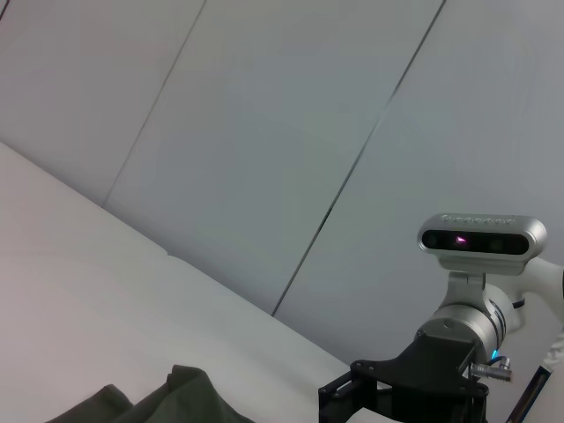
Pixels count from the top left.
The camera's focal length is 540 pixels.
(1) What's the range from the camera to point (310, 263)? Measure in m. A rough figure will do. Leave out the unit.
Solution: 0.91
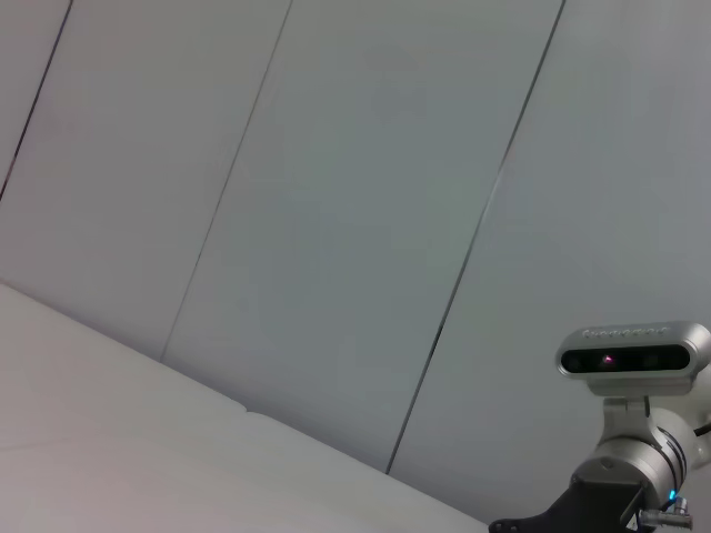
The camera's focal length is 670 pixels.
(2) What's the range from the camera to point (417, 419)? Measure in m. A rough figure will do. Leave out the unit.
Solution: 0.91
